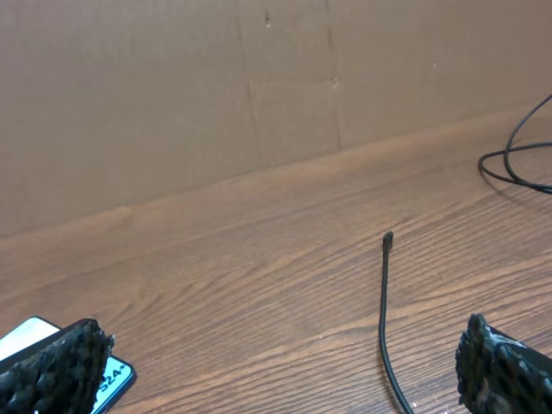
Measured at the fingertips, my distance to the phone is 36.3 cm.
